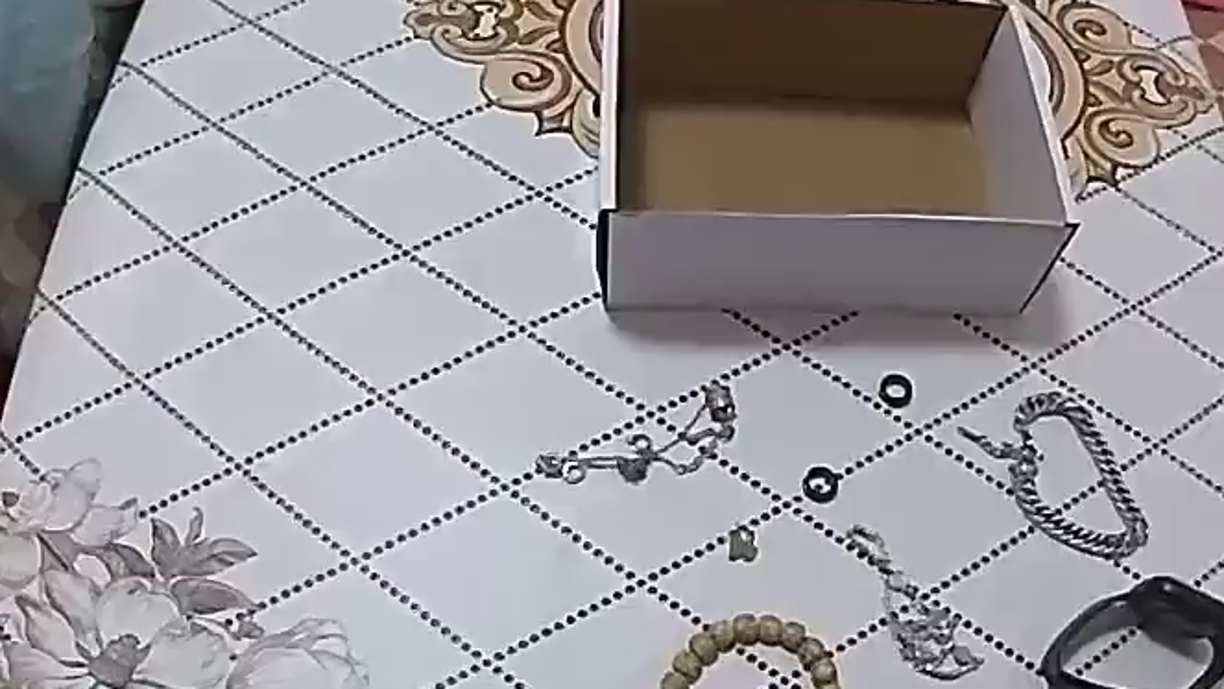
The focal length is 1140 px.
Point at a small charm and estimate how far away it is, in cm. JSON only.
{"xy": [916, 621], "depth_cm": 40.7}
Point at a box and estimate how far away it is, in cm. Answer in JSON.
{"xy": [804, 145], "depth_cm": 49.8}
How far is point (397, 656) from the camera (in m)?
0.394
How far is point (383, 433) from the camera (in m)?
0.432
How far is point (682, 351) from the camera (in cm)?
45.3
